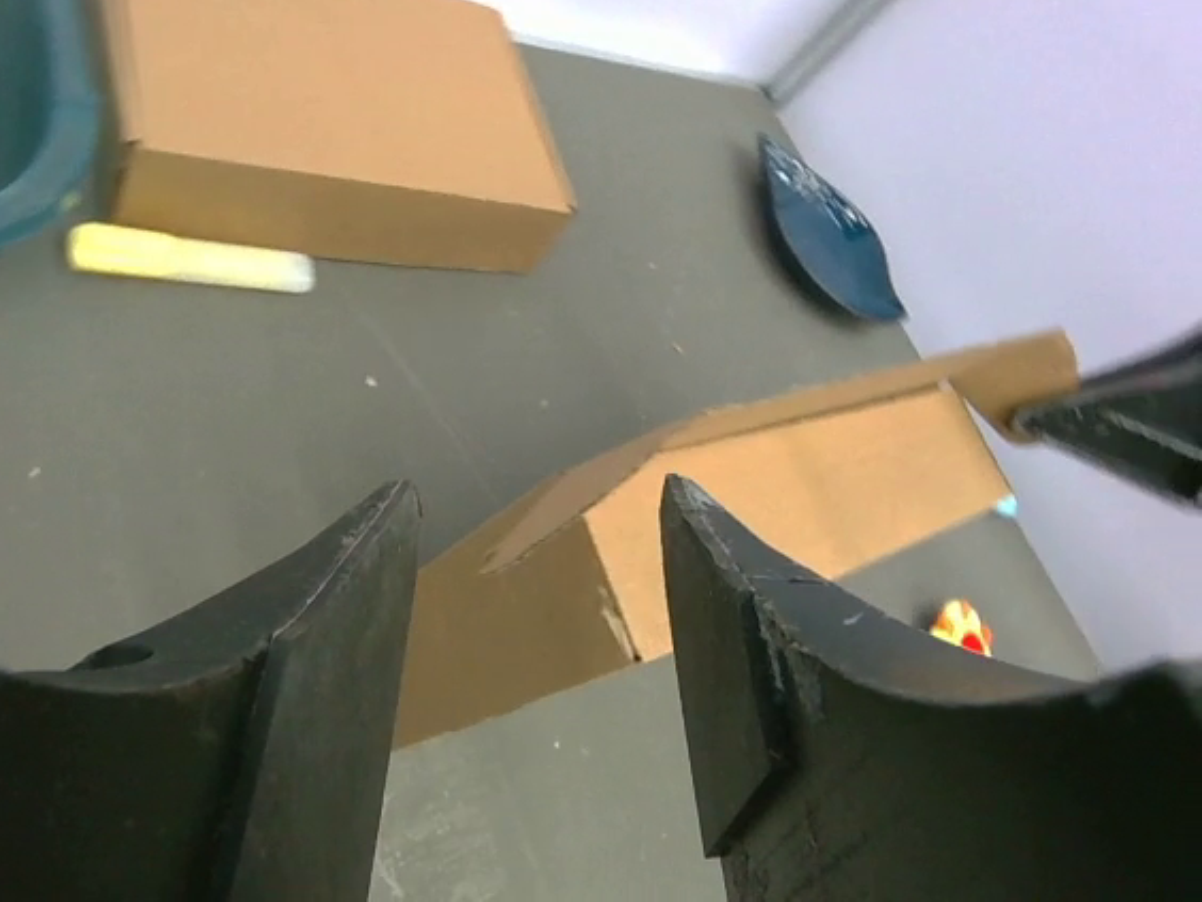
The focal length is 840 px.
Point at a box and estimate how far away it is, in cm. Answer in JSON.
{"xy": [322, 107], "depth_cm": 45.0}
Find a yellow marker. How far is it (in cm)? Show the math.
Location: (101, 246)
Edge pixels: (68, 244), (313, 272)
Size in the image = sqrt((313 - 68)^2 + (272 - 244)^2) = 247 px
Real size: about 11.9 cm
Distance = focal length * real size / size in the image = 840 * 11.9 / 247 = 40.5 cm
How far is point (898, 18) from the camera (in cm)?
86.3
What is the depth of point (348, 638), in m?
0.097
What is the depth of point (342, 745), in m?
0.094
